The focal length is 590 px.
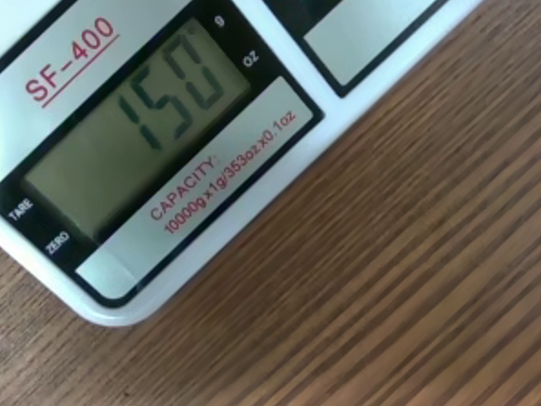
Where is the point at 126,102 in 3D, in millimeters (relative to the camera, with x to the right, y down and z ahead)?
(-31, -21, 129)

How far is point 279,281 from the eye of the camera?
16.0cm

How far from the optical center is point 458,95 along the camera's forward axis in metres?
0.163

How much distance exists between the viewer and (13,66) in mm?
122

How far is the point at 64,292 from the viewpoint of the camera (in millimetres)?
132

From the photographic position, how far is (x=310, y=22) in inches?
5.35

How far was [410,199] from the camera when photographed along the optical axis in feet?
0.536

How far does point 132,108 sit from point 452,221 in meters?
0.092

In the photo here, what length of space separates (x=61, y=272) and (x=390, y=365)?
3.73 inches

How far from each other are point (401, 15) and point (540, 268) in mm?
85

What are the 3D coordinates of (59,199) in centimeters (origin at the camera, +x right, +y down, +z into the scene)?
(-4.6, -0.1, 12.9)

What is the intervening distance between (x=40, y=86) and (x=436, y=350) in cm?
12.6

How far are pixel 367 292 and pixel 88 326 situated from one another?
2.99 inches

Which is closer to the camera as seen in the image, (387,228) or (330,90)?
(330,90)

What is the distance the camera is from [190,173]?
5.31 inches

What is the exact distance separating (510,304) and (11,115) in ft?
0.465

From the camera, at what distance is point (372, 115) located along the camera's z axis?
160 mm

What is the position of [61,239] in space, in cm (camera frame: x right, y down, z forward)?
(-4.7, 0.8, 13.0)

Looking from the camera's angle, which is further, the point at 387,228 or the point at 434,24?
the point at 387,228

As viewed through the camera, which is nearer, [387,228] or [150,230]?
[150,230]

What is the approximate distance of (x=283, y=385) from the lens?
0.163 m
